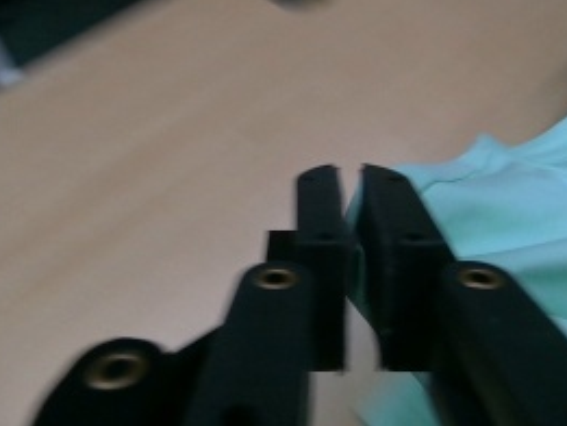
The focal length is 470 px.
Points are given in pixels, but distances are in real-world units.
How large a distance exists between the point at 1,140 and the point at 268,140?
0.17 meters

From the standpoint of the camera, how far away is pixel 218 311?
0.21 meters

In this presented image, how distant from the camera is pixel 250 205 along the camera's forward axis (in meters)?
0.24

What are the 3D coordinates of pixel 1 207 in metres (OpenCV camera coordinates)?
(-0.156, -0.003, 0.270)

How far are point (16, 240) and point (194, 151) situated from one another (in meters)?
0.10

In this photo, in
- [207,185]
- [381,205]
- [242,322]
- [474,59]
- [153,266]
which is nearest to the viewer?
[242,322]

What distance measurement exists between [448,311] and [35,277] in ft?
0.74

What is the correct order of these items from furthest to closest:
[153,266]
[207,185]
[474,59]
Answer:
[474,59], [207,185], [153,266]

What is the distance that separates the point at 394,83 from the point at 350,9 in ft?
0.27

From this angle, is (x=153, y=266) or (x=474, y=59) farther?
(x=474, y=59)

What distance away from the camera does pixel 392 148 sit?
247 millimetres

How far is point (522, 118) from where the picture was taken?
0.800ft

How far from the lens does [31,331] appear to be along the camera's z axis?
22.3 centimetres

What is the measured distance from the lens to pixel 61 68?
0.33 m

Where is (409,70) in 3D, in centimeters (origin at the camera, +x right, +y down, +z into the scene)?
(7.6, -8.6, 27.8)

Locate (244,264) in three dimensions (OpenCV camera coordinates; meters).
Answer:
(-0.018, 0.024, 0.223)

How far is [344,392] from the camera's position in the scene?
0.603 feet

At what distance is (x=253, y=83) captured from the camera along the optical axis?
29.3cm

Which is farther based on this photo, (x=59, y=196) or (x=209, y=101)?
(x=209, y=101)

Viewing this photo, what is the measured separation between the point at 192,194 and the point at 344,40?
5.66 inches

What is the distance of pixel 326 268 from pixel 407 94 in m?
0.21

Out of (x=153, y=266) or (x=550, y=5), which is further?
(x=550, y=5)

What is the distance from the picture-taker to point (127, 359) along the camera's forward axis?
0.204ft
